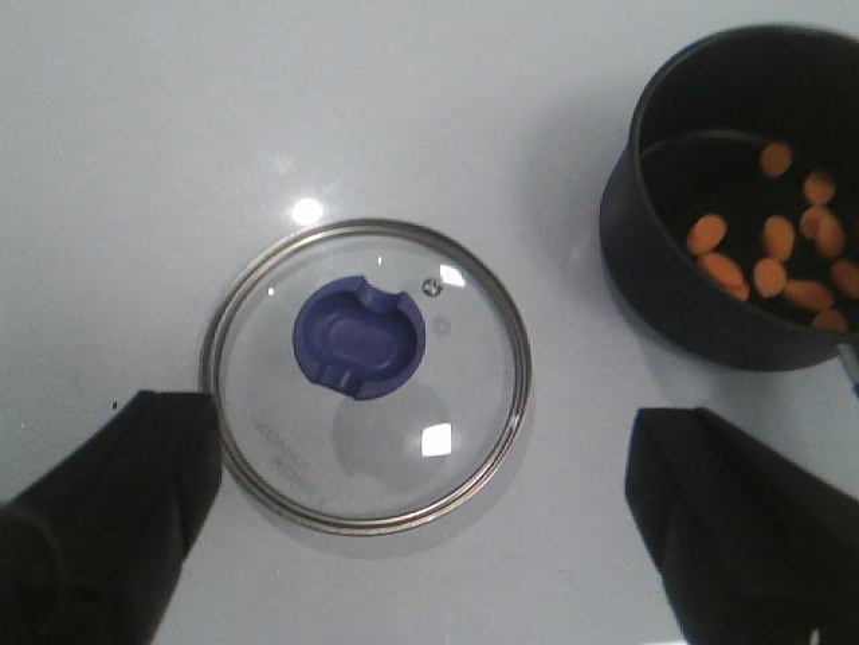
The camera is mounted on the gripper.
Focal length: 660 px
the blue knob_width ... 6.0 cm
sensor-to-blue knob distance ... 30.7 cm
